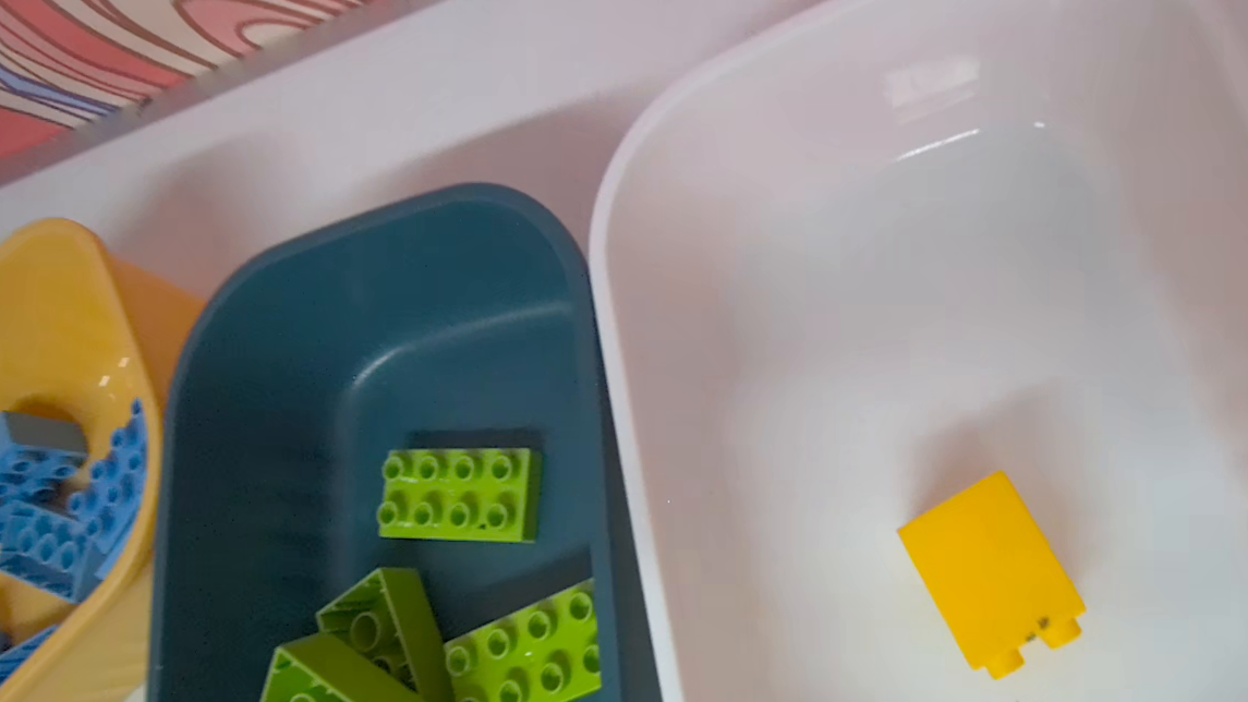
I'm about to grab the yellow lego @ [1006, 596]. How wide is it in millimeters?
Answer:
That'd be about 31 millimeters.
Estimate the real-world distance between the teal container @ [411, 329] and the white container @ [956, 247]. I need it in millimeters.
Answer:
They're about 208 millimeters apart.
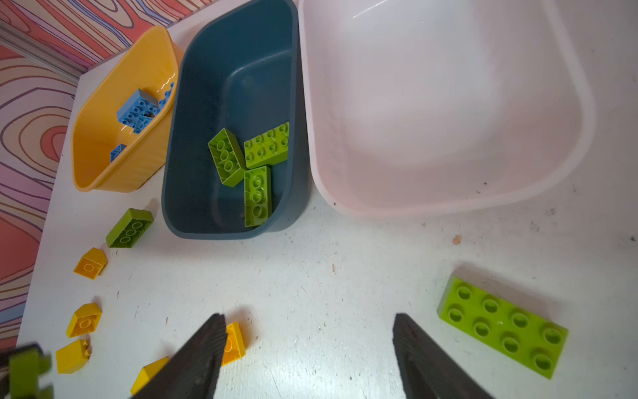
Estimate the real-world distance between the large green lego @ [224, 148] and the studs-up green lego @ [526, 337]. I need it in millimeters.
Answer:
They're about 316 millimeters apart.
